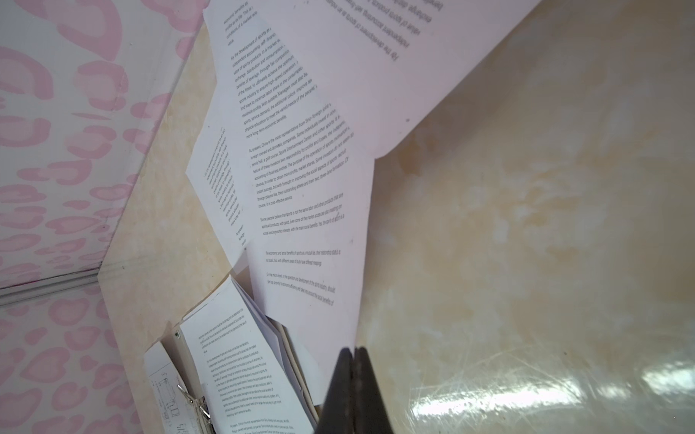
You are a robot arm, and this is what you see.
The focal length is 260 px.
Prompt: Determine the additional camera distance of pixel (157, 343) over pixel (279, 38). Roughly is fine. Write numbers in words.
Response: twenty-six centimetres

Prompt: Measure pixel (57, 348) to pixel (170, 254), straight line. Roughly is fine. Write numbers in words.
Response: fifty-seven centimetres

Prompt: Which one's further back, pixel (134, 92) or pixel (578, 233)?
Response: pixel (134, 92)

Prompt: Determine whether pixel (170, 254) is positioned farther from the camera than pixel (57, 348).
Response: no

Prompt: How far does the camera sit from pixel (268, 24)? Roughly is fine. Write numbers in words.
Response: twenty-one centimetres

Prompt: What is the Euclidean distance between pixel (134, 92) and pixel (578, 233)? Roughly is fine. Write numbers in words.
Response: forty-eight centimetres

